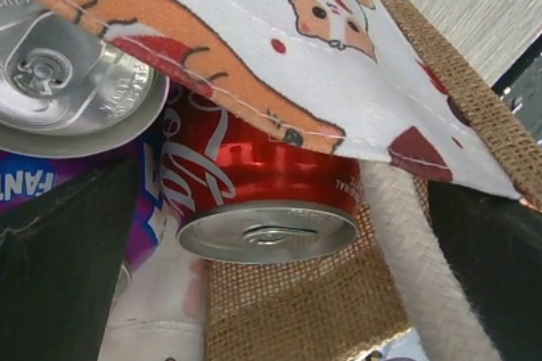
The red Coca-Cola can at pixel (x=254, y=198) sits 2.1 centimetres from the gripper's fingertips.
